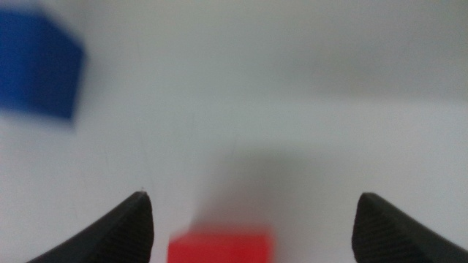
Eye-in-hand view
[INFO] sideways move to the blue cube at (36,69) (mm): 106 to the left
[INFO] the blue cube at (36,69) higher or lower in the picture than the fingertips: higher
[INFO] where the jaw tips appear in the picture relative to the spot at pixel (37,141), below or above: below
